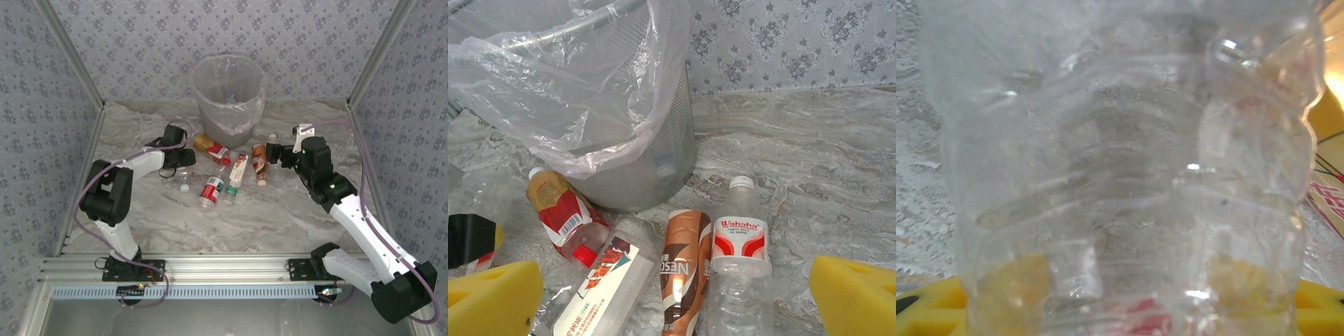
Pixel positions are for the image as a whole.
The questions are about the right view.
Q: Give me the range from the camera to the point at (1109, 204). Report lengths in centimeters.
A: 12.5 cm.
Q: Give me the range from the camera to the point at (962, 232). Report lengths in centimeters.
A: 11.4 cm.
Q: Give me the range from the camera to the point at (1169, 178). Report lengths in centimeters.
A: 13.0 cm.
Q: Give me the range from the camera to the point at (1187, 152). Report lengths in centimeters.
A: 13.2 cm.
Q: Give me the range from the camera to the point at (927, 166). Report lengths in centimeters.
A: 11.2 cm.
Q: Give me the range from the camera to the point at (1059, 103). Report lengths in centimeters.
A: 12.2 cm.
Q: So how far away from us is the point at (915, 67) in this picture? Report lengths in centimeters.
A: 11.1 cm.
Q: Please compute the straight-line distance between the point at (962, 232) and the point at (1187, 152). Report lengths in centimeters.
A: 10.5 cm.
